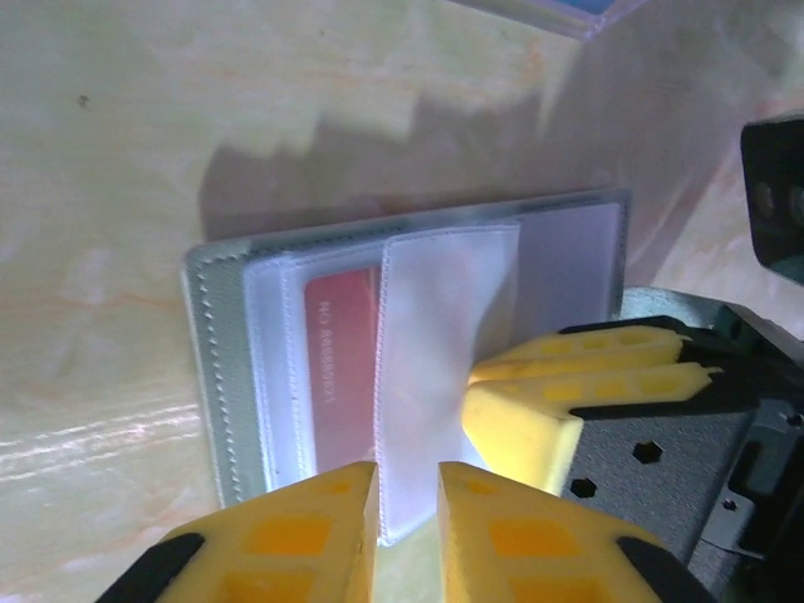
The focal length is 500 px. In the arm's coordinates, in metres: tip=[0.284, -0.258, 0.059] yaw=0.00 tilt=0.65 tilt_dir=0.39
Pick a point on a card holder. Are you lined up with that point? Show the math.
Card holder: at (224, 364)
Where the gripper would land if it went straight down: (323, 385)
Offset right in the picture ≈ -0.023 m
Offset up in the picture ≈ 0.010 m
Picture right, in the arm's axes = (cos(yaw), sin(yaw)) = (cos(0.00), sin(0.00)) = (1.000, 0.000)
Picture up, in the arm's axes = (-sin(yaw), cos(yaw)) = (0.000, 1.000)
Move = offset right × picture right + offset up × picture up = -0.023 × (1.000, 0.000) + 0.010 × (0.000, 1.000) = (-0.023, 0.010) m
Goal = tip + move = (0.284, -0.258) + (-0.023, 0.010) = (0.261, -0.248) m
Distance to move = √((-0.023)² + 0.010²) = 0.025 m
Lined up (within 0.02 m)? 0.025 ≥ 0.02, so no
